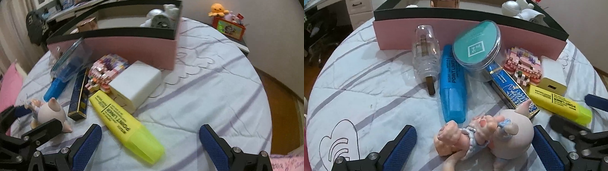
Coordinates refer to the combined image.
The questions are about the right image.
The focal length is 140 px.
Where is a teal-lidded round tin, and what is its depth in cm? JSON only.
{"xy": [478, 50], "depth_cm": 12.2}
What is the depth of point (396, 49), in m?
0.164
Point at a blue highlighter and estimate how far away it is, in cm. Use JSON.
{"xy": [452, 84], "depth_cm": 12.9}
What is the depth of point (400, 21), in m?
0.138
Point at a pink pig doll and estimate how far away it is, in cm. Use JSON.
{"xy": [489, 136], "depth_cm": 8.3}
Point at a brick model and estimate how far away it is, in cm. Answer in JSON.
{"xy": [523, 64], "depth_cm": 15.7}
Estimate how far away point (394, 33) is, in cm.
14.9
